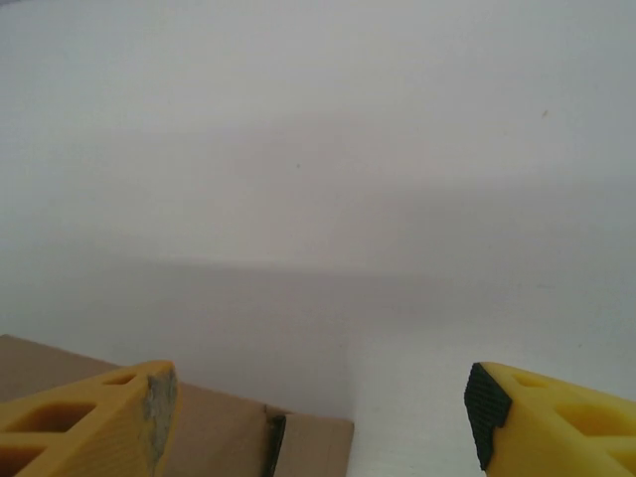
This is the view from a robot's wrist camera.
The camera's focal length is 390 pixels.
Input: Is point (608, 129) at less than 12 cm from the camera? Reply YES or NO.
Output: NO
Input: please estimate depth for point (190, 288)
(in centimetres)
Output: 28.2
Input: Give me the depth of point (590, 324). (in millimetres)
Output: 201
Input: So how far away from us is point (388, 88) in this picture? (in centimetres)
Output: 30.1
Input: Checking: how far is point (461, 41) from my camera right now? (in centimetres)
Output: 29.9
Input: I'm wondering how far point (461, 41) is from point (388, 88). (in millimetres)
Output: 68
